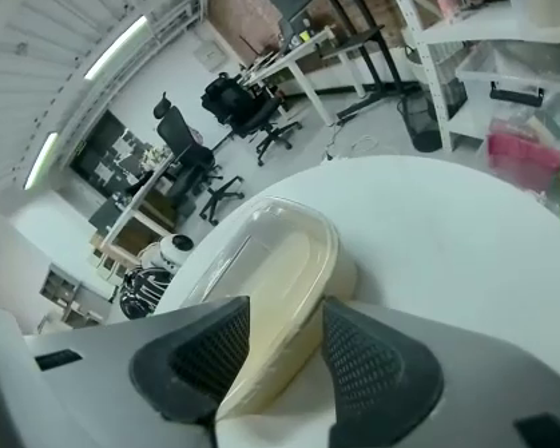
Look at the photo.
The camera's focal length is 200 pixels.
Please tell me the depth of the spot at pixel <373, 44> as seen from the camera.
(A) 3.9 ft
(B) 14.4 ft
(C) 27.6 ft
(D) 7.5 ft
A
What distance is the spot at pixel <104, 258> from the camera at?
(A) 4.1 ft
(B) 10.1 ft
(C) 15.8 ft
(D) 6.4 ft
B
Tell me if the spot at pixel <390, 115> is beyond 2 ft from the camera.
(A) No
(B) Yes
B
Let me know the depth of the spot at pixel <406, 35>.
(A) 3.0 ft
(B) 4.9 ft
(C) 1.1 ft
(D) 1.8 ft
A
